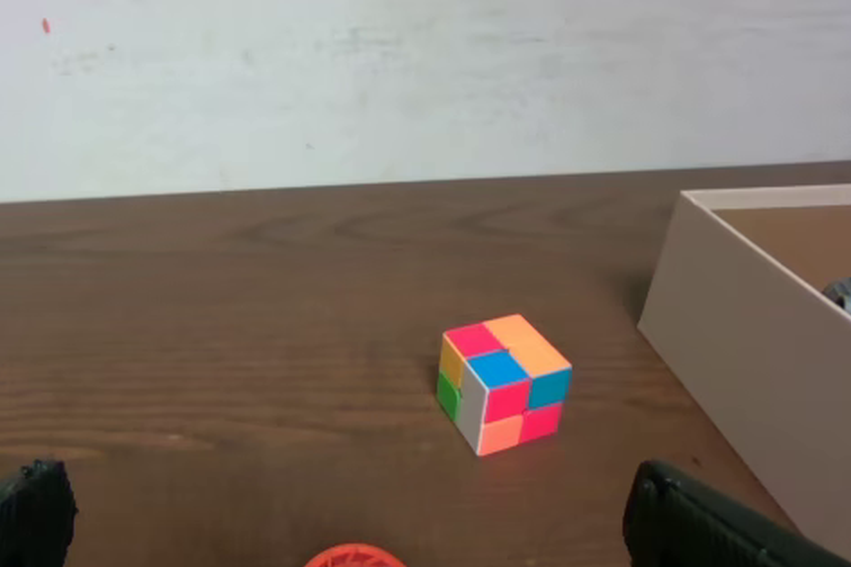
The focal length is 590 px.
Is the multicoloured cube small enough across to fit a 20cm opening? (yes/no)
yes
